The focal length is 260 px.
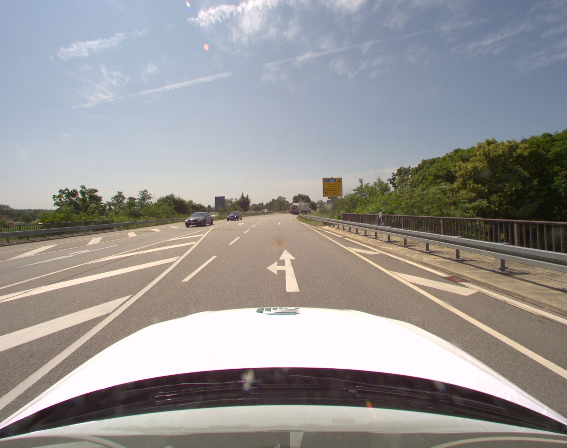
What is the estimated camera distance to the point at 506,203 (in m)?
27.3

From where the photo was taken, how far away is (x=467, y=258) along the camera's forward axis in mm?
7145

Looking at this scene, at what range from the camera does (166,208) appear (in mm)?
44437

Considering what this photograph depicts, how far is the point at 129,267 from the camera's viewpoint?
22.8 ft

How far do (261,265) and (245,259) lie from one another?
1.09m

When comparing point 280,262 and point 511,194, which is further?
point 511,194

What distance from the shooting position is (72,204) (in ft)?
107

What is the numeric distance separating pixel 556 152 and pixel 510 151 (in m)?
3.32

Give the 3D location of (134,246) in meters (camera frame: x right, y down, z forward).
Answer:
(-6.51, 0.97, 11.32)

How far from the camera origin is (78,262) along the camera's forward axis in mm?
7905

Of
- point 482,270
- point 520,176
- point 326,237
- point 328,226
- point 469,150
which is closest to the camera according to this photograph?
point 482,270

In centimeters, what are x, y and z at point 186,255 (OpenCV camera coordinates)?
(-332, 103, 887)

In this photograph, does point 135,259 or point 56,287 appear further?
point 135,259

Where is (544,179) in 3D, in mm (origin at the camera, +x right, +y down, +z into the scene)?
(26496, -4475, 27555)

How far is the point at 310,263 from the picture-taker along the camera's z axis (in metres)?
7.36

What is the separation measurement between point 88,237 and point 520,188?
126ft

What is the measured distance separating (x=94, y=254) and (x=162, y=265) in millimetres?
4439

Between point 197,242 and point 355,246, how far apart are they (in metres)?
7.10

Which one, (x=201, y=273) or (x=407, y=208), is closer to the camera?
(x=201, y=273)

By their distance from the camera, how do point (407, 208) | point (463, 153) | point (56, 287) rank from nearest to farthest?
point (56, 287)
point (407, 208)
point (463, 153)

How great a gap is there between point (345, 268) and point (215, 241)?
7577 millimetres

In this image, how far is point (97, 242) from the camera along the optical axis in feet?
48.5

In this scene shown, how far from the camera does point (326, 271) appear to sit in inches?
255
